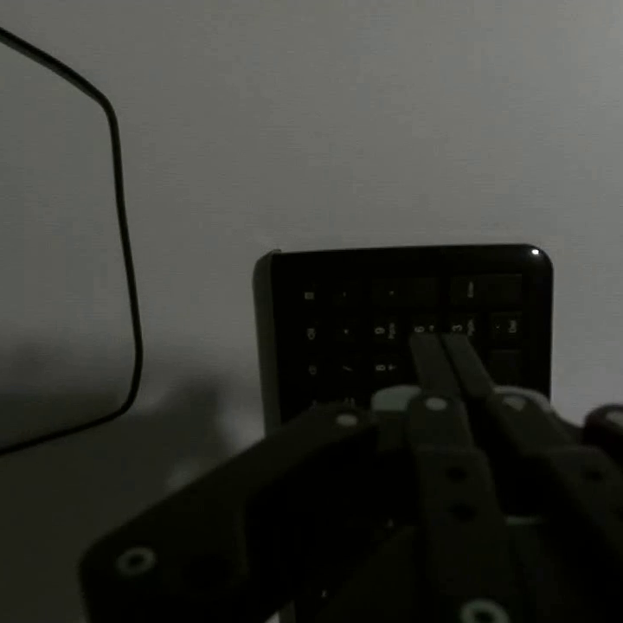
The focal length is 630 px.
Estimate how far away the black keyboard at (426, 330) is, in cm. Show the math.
Actual span ≈ 15.0 cm
Opposite edges: (259, 337), (550, 325)
Apparent span = √((550 − 259)² + (337 − 325)²) = 291 px
Depth = focal length × actual span ÷ apparent span = 630 × 15.0 ÷ 291 = 32.5 cm
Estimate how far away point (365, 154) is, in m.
0.319
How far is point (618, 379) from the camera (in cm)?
32.6
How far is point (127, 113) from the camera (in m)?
0.331
